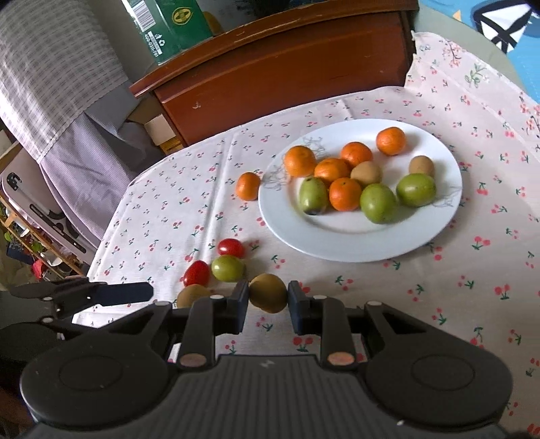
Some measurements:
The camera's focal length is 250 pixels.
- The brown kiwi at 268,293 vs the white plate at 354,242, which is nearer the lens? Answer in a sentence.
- Of the white plate at 354,242 and the brown kiwi at 268,293, the one nearer the lens is the brown kiwi.
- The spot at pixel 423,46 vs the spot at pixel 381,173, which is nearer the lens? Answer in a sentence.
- Of the spot at pixel 381,173 and the spot at pixel 423,46, the one nearer the lens is the spot at pixel 381,173.
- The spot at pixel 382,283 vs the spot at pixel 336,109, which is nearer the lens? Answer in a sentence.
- Of the spot at pixel 336,109 and the spot at pixel 382,283, the one nearer the lens is the spot at pixel 382,283.
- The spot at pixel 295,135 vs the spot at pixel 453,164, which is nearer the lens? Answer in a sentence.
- Of the spot at pixel 453,164 and the spot at pixel 295,135, the one nearer the lens is the spot at pixel 453,164.
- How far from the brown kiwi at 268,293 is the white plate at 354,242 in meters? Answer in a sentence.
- distance from the white plate at 354,242 to the brown kiwi at 268,293 is roughly 0.085 meters
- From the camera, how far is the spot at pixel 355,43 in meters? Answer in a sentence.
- The camera depth at the spot at pixel 355,43 is 0.283 meters.
